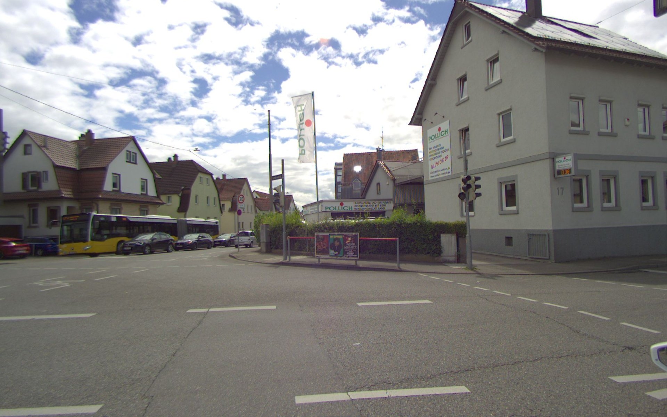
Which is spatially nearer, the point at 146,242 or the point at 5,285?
the point at 5,285

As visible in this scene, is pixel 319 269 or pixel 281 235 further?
pixel 281 235

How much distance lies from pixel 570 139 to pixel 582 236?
153 inches

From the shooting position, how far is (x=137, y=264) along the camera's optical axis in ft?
47.4

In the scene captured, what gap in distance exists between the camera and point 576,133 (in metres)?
14.3

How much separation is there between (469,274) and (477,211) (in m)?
8.18

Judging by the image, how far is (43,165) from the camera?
29593 mm

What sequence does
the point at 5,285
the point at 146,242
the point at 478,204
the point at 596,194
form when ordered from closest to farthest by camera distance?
the point at 5,285, the point at 596,194, the point at 478,204, the point at 146,242

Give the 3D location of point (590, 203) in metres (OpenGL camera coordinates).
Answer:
(10.73, 0.33, -14.46)

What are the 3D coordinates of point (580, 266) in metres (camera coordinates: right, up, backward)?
(8.42, -1.85, -11.79)

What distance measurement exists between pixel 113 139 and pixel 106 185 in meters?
5.26

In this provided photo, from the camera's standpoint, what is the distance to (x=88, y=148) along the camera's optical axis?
33284mm

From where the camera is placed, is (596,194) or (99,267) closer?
(99,267)

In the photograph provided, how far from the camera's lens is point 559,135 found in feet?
45.9

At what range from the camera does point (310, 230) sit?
1596 cm

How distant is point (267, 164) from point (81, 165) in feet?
57.9

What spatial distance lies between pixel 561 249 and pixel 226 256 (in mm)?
15295

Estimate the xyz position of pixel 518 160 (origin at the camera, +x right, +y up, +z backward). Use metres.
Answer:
(7.98, 2.15, -14.93)

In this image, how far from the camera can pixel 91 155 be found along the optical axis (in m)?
31.9

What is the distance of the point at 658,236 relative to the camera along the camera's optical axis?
51.1 ft

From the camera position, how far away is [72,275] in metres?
10.4

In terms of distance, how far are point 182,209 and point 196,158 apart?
8.64 metres

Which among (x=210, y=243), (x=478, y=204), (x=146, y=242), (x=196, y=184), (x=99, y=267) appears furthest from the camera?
(x=196, y=184)
